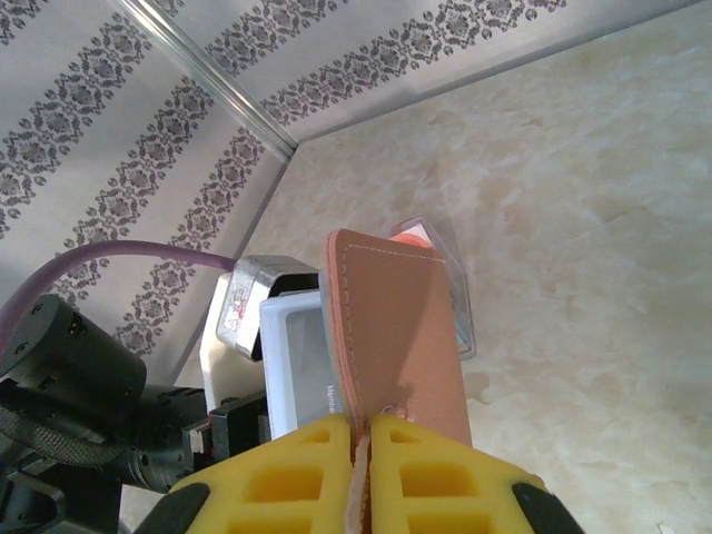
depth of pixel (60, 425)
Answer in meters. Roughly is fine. 0.19 meters
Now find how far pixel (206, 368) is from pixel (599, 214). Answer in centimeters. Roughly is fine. 35 centimeters
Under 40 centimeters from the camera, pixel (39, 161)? no
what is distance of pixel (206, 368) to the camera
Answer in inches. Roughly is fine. 8 inches
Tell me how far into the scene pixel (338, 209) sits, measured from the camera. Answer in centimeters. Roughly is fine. 67 centimeters
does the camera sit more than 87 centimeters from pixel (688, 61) no
